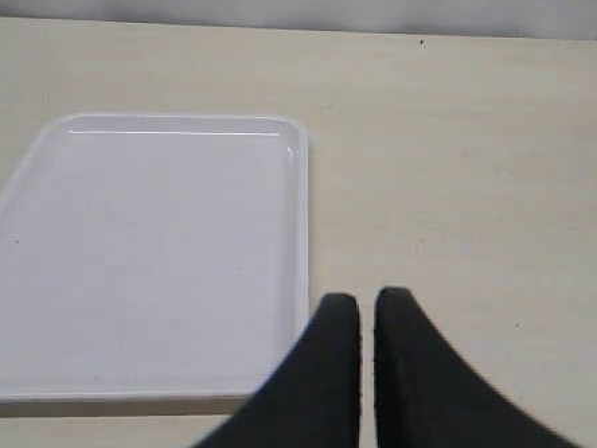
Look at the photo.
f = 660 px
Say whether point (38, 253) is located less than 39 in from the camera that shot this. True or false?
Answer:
True.
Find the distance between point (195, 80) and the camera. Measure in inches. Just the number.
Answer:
23.1
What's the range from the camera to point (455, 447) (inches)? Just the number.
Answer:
2.6
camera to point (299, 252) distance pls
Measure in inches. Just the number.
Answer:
15.4
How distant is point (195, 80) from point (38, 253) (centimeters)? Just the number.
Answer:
24.2
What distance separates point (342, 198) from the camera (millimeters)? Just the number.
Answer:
447
